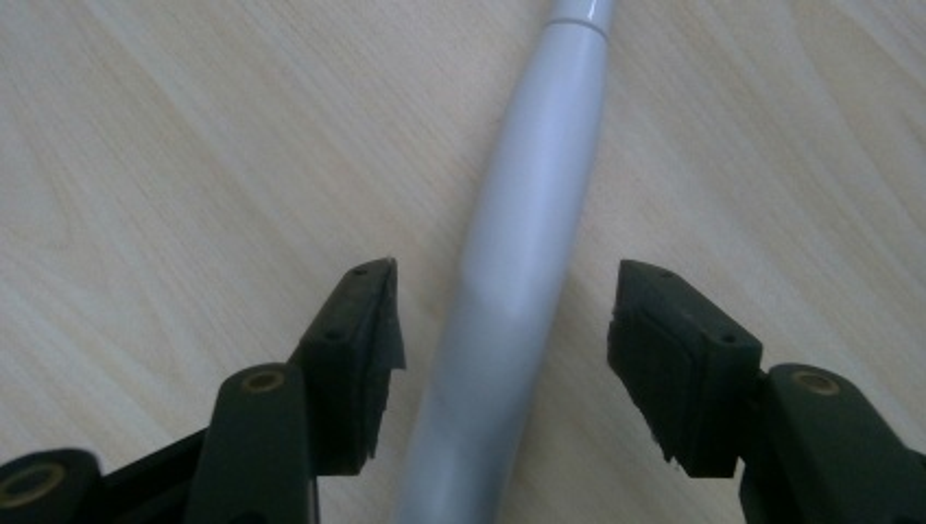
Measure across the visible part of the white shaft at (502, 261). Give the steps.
True span ≈ 2.4 cm
Edges: (463, 251), (562, 278)
Span in pixels = sqrt((562 - 463)^2 + (278 - 251)^2) = 103 px
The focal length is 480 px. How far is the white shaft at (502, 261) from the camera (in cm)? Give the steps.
Depth = focal length * true span / span in pixels = 480 * 2.4 / 103 = 11.2 cm
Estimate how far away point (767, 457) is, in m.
0.064
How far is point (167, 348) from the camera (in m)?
0.132
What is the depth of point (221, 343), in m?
0.131
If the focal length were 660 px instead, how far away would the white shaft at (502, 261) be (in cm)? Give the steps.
Depth = focal length * true span / span in pixels = 660 * 2.4 / 103 = 15.4 cm
